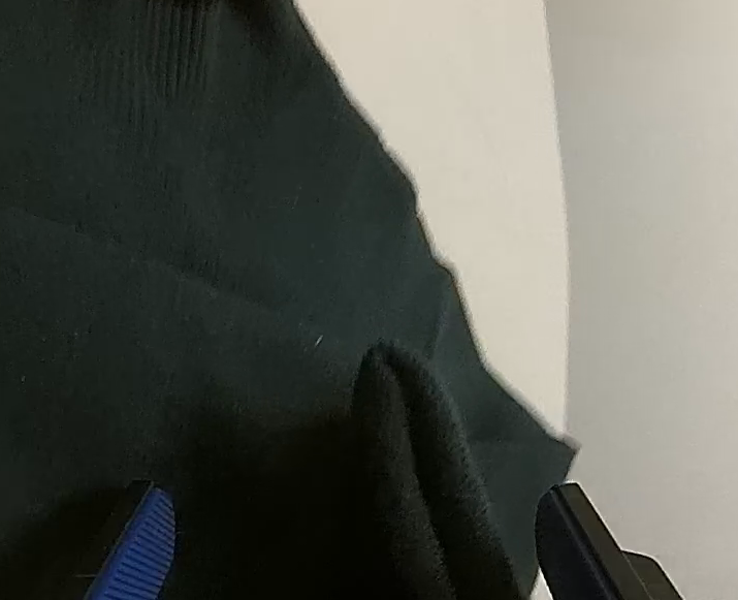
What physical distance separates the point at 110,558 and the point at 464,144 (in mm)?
286

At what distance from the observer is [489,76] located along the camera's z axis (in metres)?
0.374

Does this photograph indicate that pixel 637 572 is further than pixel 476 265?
No

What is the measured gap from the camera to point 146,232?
0.135 m

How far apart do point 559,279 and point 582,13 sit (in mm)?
1240

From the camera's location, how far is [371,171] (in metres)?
0.217

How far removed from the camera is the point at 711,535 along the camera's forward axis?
3.944 feet

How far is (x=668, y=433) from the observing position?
1277mm

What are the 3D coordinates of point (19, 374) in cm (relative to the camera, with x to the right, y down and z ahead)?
(-6.4, 1.3, 10.3)

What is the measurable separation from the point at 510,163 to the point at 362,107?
0.186 metres

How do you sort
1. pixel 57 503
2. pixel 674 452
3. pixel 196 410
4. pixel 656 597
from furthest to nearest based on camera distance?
pixel 674 452 → pixel 196 410 → pixel 57 503 → pixel 656 597

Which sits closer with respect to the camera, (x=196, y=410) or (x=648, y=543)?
(x=196, y=410)

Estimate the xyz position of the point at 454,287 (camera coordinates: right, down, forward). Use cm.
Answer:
(3.9, -0.6, 28.6)

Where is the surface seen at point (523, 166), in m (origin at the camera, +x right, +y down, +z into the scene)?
(0.105, -0.091, 0.421)

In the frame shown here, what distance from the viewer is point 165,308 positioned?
0.133 m

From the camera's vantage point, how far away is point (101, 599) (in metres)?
0.076

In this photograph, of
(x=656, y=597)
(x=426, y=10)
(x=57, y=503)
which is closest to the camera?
(x=656, y=597)

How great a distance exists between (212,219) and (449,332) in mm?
149

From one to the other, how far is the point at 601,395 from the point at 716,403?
268 mm

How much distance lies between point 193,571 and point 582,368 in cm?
134.8

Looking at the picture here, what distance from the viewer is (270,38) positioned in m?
0.169

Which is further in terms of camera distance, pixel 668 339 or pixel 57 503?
pixel 668 339

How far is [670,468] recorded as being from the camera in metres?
1.266
